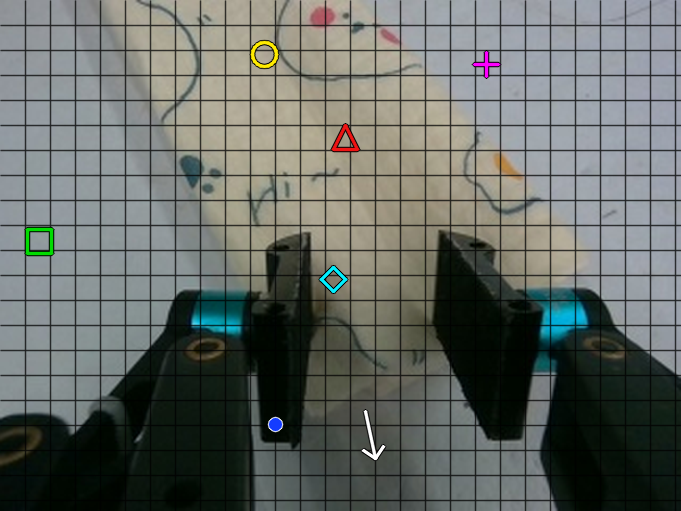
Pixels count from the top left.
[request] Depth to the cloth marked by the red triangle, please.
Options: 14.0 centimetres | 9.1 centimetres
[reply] 14.0 centimetres
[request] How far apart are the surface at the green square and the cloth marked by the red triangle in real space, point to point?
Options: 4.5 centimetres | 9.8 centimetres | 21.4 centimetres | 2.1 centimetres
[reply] 9.8 centimetres
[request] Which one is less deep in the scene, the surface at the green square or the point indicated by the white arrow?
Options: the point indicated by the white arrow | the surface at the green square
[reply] the point indicated by the white arrow
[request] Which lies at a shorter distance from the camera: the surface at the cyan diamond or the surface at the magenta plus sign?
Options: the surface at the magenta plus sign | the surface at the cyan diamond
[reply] the surface at the cyan diamond
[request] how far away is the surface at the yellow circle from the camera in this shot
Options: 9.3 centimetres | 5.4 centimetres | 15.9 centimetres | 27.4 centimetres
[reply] 15.9 centimetres
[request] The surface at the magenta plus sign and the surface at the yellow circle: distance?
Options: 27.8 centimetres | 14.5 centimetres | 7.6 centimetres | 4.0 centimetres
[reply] 7.6 centimetres
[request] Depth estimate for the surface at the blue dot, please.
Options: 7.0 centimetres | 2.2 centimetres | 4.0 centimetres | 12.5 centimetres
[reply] 7.0 centimetres
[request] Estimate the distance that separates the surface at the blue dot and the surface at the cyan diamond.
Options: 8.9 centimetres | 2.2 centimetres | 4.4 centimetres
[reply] 4.4 centimetres
